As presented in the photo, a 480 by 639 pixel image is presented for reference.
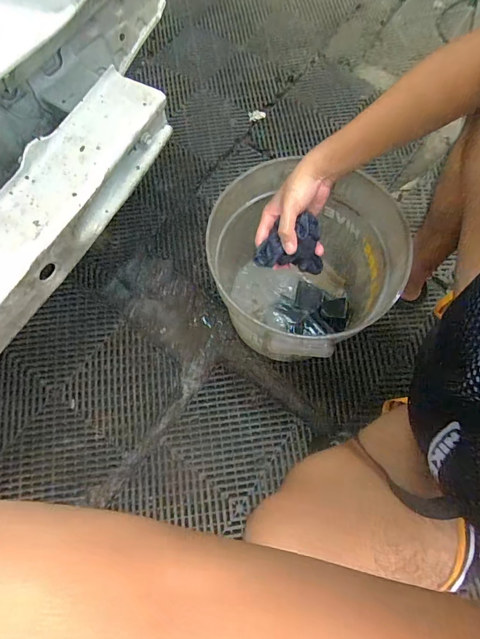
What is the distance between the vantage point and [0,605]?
0.649 ft

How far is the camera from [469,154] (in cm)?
45.4

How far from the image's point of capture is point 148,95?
43.4 cm

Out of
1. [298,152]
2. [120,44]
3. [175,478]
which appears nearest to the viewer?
[120,44]

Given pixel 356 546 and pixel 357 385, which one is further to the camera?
pixel 357 385

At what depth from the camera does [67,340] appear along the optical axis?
0.808m

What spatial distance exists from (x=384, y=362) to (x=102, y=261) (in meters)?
0.677

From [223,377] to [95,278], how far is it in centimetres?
37.9

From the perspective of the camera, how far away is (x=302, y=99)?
39.67 inches

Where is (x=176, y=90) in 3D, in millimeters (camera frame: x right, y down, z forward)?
(-180, -659, 1028)

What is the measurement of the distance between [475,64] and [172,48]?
0.992 metres

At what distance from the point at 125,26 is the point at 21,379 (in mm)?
663

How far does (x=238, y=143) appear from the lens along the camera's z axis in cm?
97.7

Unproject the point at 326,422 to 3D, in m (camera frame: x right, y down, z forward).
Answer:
(0.177, 0.209, 0.760)

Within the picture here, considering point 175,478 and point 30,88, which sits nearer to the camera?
point 30,88

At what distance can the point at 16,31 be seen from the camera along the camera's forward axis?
0.305 metres

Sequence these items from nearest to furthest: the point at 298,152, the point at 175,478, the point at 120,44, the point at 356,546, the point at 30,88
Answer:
the point at 356,546, the point at 30,88, the point at 120,44, the point at 175,478, the point at 298,152

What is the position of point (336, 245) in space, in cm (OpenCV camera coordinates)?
(21.0, -16.2, 78.9)

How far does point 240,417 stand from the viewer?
30.33 inches

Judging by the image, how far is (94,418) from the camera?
769 millimetres

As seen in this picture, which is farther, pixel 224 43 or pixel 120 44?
pixel 224 43

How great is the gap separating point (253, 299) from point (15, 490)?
594mm

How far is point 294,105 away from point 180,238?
51.4 cm
